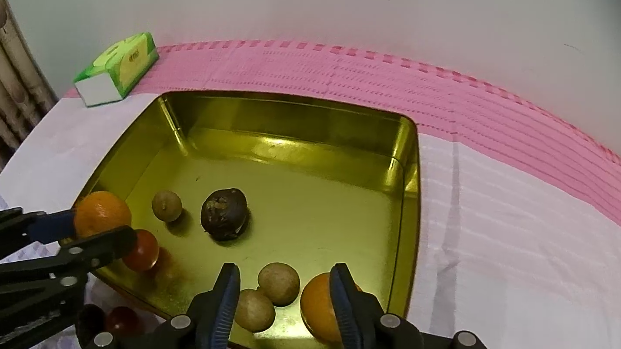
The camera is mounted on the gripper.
Does the orange at (101, 211) come before or after the image centre in a right-to-left scan?
after
If the photo were rotated 180 degrees, which side of the dark wrinkled fruit at (224, 211) would the orange at (101, 211) be on, left or right?
right
